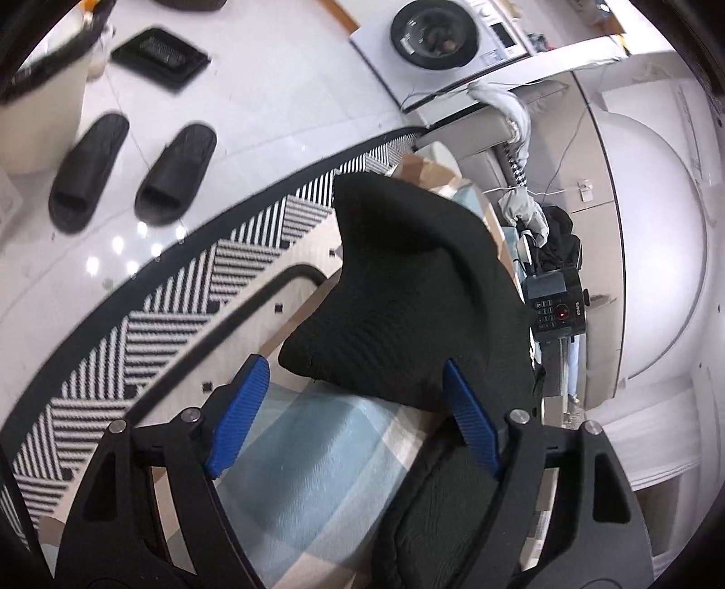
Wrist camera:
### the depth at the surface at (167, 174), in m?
0.53

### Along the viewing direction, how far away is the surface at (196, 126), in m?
0.60

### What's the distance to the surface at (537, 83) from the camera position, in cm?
116

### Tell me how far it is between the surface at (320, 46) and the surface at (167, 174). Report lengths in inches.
53

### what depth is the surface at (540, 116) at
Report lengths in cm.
139

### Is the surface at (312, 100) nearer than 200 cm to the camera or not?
Yep

